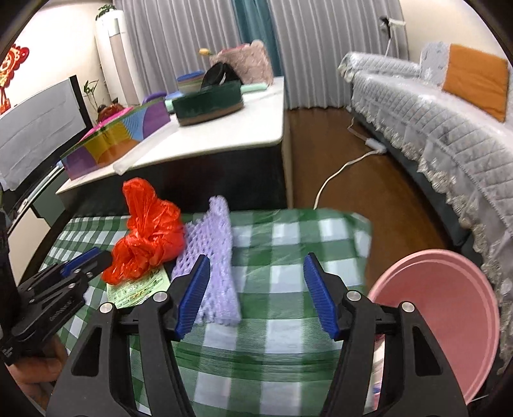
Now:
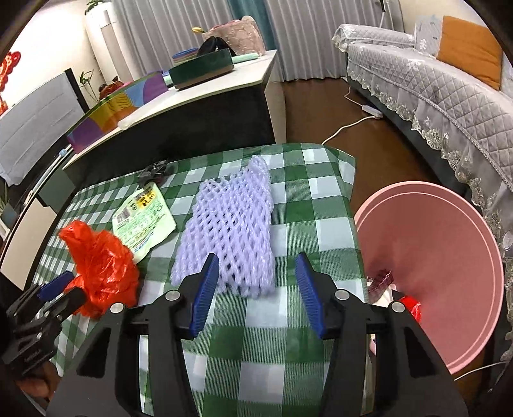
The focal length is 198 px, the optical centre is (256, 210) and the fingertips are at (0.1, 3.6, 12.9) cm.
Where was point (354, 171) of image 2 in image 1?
[369, 240]
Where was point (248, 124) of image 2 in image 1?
[259, 182]
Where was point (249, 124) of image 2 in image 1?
[260, 182]
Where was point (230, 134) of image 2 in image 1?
[237, 189]
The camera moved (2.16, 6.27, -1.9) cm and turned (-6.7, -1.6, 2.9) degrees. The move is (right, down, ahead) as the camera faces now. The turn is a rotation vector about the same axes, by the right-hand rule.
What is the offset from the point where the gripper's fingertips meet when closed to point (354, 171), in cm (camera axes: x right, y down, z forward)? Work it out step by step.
In image 1: (369, 240)
Lens distortion: too large to triangulate
Estimated depth ≈ 25.3 cm
Right of the camera ≈ 14.0 cm
Down from the camera ≈ -5.6 cm
Offset = (right, down, depth) - fingertips = (14.0, -5.6, 25.3) - (0.1, 3.6, 12.9) = (13.9, -9.2, 12.4) cm
Between the fingers? no
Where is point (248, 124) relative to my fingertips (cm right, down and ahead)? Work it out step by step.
In image 1: (259, 182)
Lens distortion: too large to triangulate
Estimated depth ≈ 25.8 cm
Right of the camera ≈ -1.1 cm
Down from the camera ≈ -12.1 cm
Offset = (right, down, depth) - fingertips = (-1.1, -12.1, 25.8) - (0.1, 3.6, 12.9) = (-1.2, -15.7, 12.9) cm
Between the fingers? no
